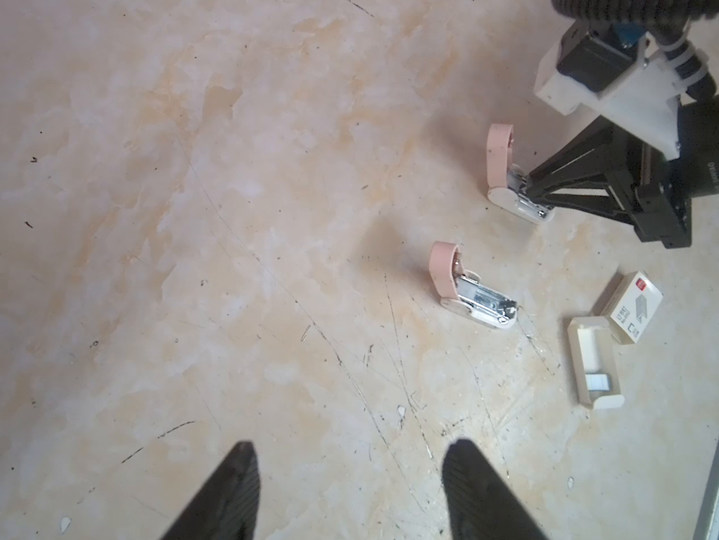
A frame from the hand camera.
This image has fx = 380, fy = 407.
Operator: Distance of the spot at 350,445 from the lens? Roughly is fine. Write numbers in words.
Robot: Twenty-nine centimetres.
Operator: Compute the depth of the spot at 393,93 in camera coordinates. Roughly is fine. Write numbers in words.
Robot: Thirty-six centimetres.
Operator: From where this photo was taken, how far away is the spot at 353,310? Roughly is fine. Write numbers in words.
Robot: Thirty-one centimetres.
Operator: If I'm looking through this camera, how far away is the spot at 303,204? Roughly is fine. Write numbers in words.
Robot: Thirty-two centimetres.
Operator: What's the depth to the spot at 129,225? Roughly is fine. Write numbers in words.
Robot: Twenty-nine centimetres.
